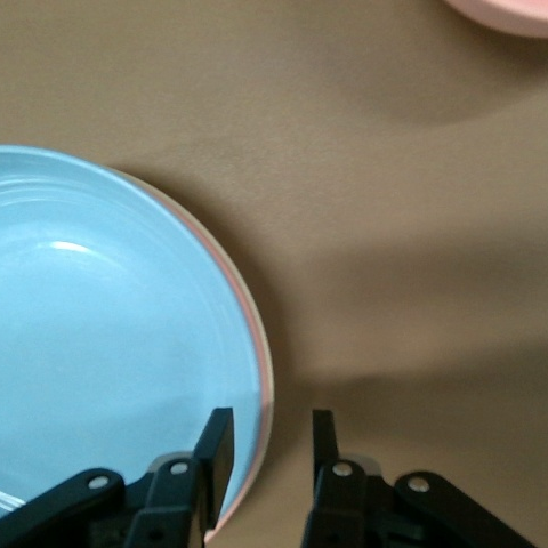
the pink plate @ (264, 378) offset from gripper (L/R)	5 mm left
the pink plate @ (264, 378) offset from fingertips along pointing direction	24 mm
